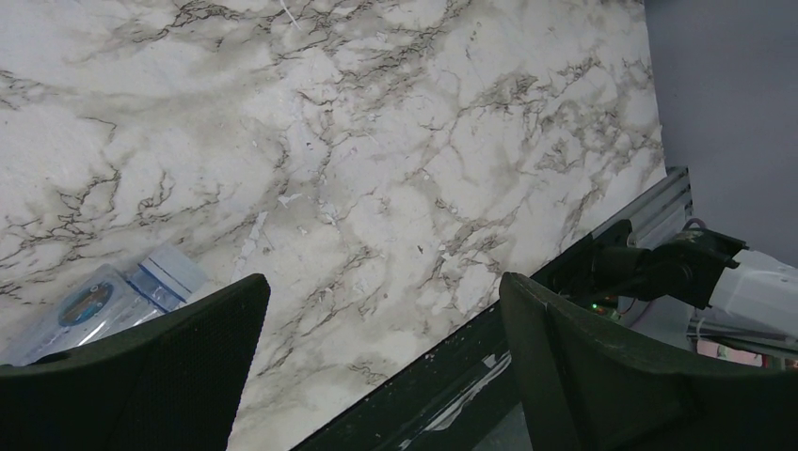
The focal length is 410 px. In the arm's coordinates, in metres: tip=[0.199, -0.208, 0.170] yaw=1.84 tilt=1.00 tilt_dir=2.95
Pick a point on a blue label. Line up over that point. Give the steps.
Blue label: at (87, 301)
Where the gripper would land: (254, 252)
Offset right in the image ≈ -0.093 m
Offset up in the image ≈ -0.021 m
Image right, in the arm's axes = (cos(yaw), sin(yaw)) = (cos(1.84), sin(1.84)) = (-0.266, 0.964)
Image up, in the arm's axes = (-sin(yaw), cos(yaw)) = (-0.964, -0.266)
Move = offset right × image right + offset up × image up = -0.093 × (-0.266, 0.964) + (-0.021) × (-0.964, -0.266) = (0.045, -0.084) m
Target = tip + move = (0.199, -0.208) + (0.045, -0.084) = (0.244, -0.292) m
Length of the move = √(0.045² + (-0.084)²) = 0.095 m
Lined up before the move (within 0.02 m)? 0.095 ≥ 0.02, so no
